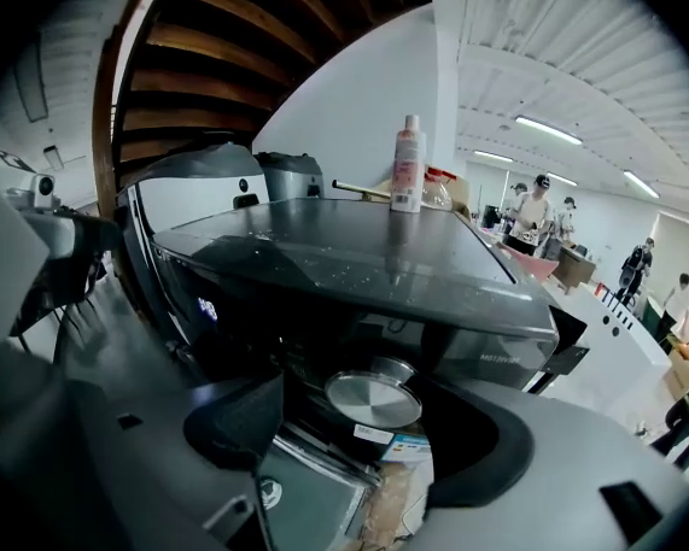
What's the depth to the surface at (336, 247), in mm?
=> 138
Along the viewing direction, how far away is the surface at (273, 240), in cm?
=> 15.3
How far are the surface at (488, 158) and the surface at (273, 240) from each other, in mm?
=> 6677
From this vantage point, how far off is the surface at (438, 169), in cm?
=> 69.3
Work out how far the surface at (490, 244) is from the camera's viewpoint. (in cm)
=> 16.3
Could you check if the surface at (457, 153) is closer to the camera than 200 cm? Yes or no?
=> no
